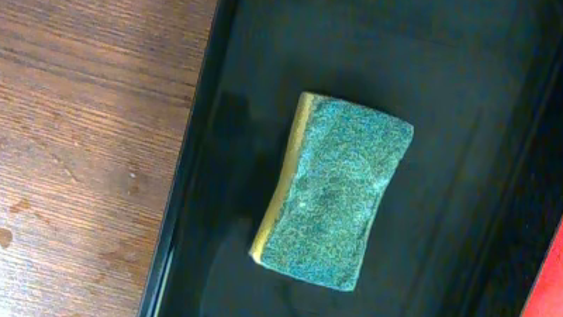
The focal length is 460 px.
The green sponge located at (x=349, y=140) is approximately 5.2 cm in width.
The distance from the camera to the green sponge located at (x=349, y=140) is 22.9 cm.
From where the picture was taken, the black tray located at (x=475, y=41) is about 24.4 cm away.
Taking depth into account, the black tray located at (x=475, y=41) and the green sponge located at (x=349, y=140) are 9.2 cm apart.
